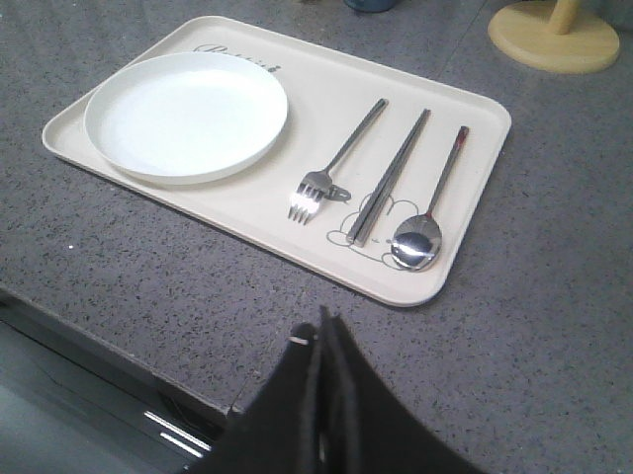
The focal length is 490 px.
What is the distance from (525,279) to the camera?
0.368 m

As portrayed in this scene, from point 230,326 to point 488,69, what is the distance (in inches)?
16.09

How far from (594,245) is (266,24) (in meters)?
0.438

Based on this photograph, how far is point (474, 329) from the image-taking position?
341 millimetres

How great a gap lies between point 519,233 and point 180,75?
1.196 feet

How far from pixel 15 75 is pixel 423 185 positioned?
17.33 inches

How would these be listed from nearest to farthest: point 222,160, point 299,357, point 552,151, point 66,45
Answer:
point 299,357 → point 222,160 → point 552,151 → point 66,45

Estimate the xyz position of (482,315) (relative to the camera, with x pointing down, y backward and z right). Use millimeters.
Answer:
(64, -347, 120)

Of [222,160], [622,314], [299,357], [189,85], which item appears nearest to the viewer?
[299,357]

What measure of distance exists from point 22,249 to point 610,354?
1.415 feet

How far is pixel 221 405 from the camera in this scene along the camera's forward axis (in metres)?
0.301

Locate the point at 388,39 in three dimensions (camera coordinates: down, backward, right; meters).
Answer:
(-0.223, -0.584, 0.089)

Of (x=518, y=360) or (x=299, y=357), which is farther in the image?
(x=518, y=360)

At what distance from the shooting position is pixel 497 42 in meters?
0.577

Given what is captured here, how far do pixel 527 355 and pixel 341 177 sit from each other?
20.4cm

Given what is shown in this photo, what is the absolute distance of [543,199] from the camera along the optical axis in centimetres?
42.1

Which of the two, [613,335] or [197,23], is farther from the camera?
[197,23]

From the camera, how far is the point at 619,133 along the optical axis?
48.0cm

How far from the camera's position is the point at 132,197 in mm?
413

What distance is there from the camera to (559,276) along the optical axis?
37.0cm

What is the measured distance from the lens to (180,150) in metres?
0.442

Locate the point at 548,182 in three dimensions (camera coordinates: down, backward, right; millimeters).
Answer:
(-38, -435, 208)
